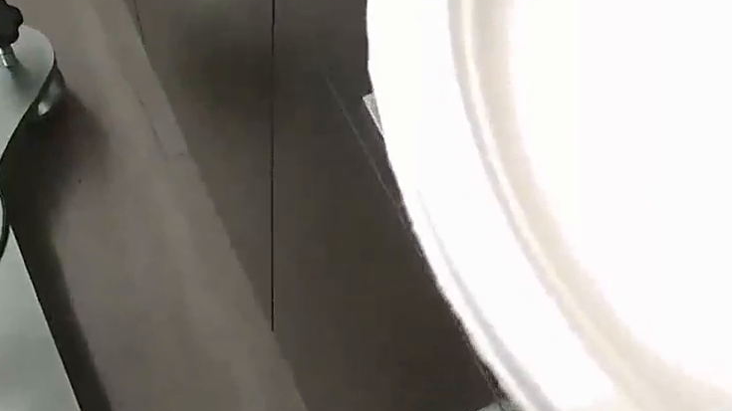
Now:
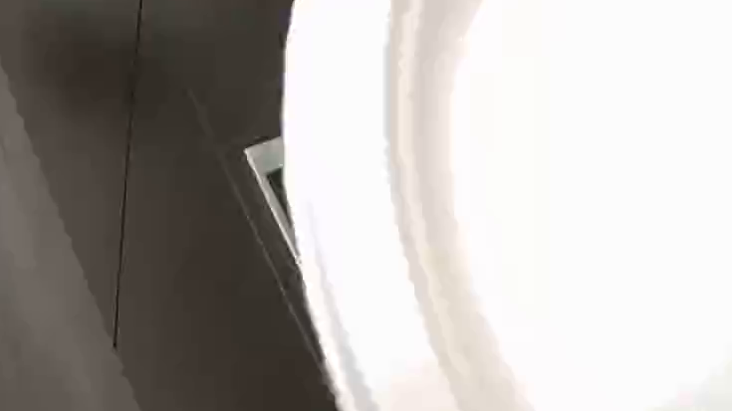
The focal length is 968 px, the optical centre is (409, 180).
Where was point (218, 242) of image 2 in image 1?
[353, 204]
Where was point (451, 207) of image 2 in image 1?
[509, 96]
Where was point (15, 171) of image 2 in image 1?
[175, 174]
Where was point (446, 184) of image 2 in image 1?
[505, 78]
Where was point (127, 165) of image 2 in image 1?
[272, 148]
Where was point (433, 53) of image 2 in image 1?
out of view
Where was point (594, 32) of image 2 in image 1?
out of view
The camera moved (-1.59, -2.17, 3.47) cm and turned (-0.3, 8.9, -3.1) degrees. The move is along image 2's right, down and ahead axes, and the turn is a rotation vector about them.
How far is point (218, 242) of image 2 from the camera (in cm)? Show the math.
Match in image 1: (353, 204)
Lens distortion: small
With the camera's turn undone = (353, 204) rotated by (0.3, -8.9, 3.1) degrees = (198, 192)
Shift in y = 192 - 242 = -50 px
Pixels from centre = 192 - 180 = 12 px
Depth = (focal length · move down - pixels from centre · move ahead) / shift = (968 · (-2.17) - 12 · 3.47) / (-50) = (-2100.56 - 41.64) / (-50) = -2142.2 / (-50) = 42.8 cm
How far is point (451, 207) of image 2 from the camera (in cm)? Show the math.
Match in image 1: (509, 96)
Lens distortion: small
With the camera's turn undone = (509, 96) rotated by (0.3, -8.9, 3.1) degrees = (363, 93)
Shift in y = 93 - 207 = -114 px
Pixels from centre = 93 - 180 = -87 px
Depth = (focal length · move down - pixels from centre · move ahead) / shift = (968 · (-2.17) - (-87) · 3.47) / (-114) = (-2100.56 - (-301.89)) / (-114) = -1798.67 / (-114) = 15.8 cm
